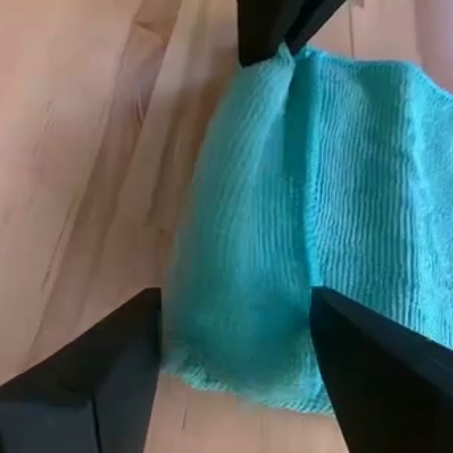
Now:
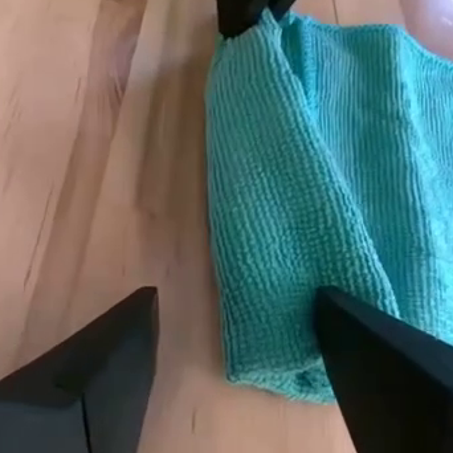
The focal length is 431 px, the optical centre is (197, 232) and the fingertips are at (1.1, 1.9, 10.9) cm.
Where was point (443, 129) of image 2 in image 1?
[446, 165]
